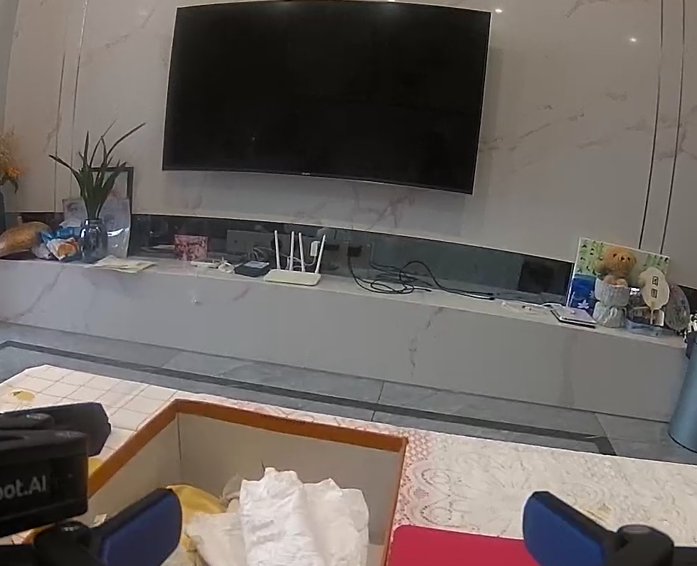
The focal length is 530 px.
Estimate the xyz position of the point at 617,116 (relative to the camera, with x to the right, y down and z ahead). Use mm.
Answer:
(963, -642, 1690)

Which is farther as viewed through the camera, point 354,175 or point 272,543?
point 354,175

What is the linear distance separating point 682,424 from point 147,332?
195.8 centimetres

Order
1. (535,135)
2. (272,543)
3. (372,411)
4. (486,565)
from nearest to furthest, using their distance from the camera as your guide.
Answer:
(486,565)
(272,543)
(372,411)
(535,135)

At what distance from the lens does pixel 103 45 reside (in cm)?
195.3

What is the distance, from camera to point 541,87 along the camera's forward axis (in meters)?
1.725

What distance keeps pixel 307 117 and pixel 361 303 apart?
68.3cm

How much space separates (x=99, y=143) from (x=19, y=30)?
2.778ft

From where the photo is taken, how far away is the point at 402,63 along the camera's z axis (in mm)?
1710

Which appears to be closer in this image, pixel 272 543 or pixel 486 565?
pixel 486 565

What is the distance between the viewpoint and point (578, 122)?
1725 millimetres

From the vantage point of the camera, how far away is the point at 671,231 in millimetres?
1725

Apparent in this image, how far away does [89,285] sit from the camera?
1.920m

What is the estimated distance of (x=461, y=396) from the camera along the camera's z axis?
1717 millimetres

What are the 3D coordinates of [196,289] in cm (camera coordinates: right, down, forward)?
(-54.1, 1.5, 184.3)

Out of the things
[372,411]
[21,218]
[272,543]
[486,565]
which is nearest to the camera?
[486,565]

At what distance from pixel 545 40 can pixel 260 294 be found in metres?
1.373

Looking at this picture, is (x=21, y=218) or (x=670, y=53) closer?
(x=670, y=53)

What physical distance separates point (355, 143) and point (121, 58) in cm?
109.1

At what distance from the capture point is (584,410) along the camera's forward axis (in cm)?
166.9

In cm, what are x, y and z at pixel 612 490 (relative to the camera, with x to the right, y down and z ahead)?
(30.6, 22.9, 51.8)

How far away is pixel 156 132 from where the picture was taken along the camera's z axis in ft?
6.550

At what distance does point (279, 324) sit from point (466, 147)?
0.880 m
